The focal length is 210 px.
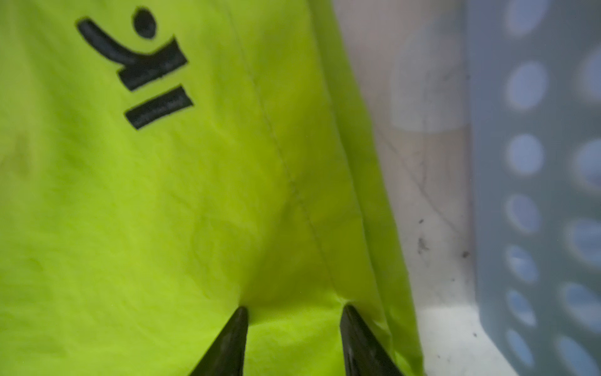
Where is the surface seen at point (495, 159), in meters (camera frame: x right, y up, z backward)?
(0.067, 0.012, -0.071)

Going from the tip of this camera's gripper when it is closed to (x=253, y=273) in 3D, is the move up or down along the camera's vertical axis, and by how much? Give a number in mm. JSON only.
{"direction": "up", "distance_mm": 21}

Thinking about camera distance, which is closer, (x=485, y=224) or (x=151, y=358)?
(x=485, y=224)

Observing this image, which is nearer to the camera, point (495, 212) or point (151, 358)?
point (495, 212)

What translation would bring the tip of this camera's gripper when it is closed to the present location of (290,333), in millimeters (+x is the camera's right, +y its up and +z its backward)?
(-1, -7, -1)

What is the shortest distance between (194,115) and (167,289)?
0.228ft

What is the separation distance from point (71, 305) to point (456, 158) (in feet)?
0.563

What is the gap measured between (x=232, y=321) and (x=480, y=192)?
10.2cm

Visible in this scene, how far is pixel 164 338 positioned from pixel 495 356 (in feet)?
0.511

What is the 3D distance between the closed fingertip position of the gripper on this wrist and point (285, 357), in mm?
21

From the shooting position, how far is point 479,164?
0.072 meters

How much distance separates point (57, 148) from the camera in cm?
7.7

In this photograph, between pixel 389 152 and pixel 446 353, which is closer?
pixel 389 152

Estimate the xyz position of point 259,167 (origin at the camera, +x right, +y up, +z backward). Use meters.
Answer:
(-0.014, 0.011, -0.078)

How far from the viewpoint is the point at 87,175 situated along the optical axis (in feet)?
0.263

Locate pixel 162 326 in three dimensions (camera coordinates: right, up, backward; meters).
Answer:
(-0.061, -0.055, -0.097)

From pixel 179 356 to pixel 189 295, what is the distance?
37 mm

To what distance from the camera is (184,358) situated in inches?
4.07

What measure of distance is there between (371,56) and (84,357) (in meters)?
0.178

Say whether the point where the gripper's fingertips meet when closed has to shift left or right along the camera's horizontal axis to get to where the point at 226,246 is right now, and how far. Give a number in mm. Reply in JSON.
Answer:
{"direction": "left", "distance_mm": 27}

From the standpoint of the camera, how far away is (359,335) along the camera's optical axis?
7.2cm

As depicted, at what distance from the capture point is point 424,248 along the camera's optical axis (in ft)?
0.283

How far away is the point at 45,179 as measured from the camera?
0.079m

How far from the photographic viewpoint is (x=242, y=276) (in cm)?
8.8

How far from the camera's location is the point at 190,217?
0.083m
